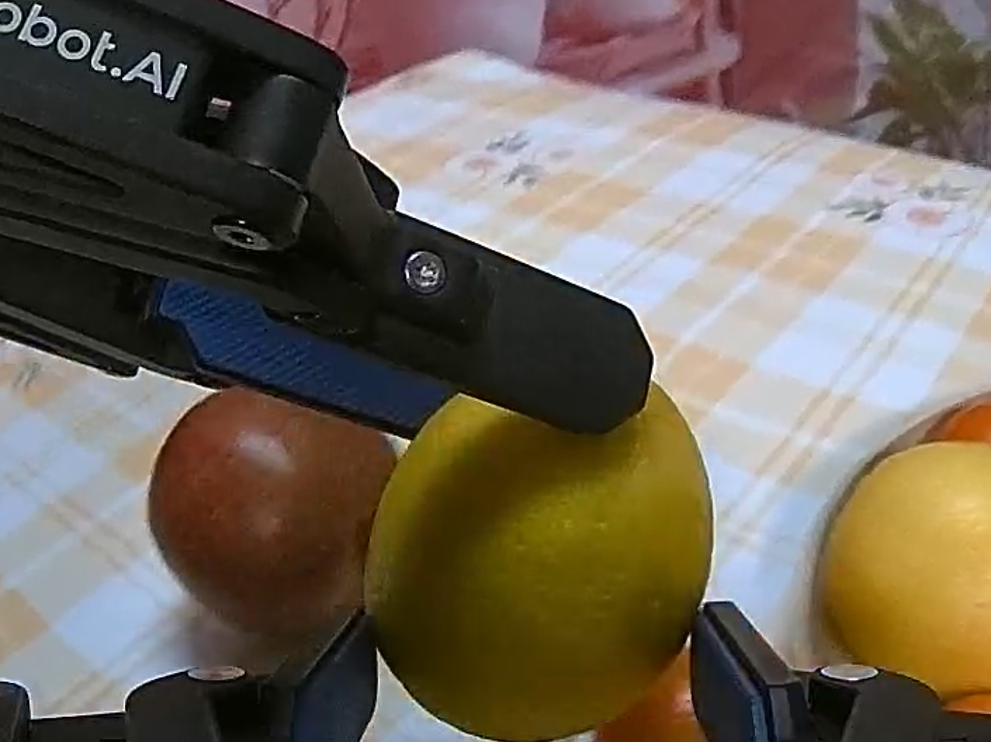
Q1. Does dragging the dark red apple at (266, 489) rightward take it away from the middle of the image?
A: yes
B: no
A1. B

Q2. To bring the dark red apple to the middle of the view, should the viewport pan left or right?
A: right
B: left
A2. B

